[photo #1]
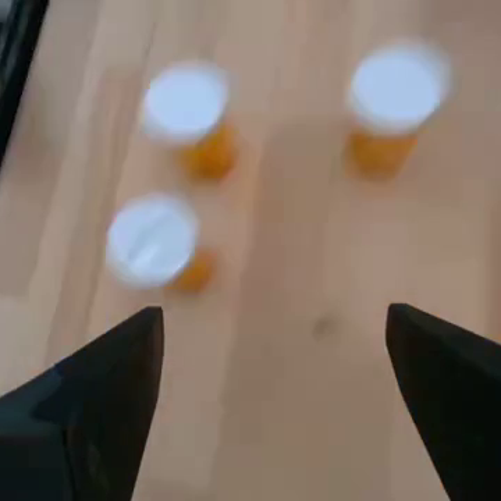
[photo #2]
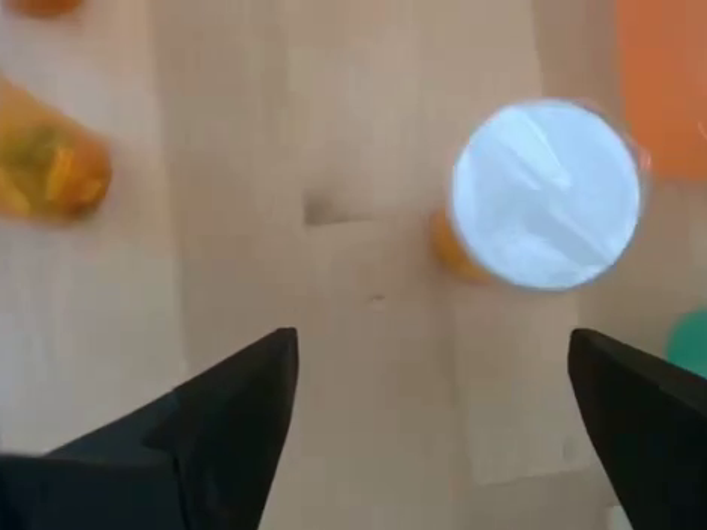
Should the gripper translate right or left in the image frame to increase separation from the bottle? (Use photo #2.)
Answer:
right
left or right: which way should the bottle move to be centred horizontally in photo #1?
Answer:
left
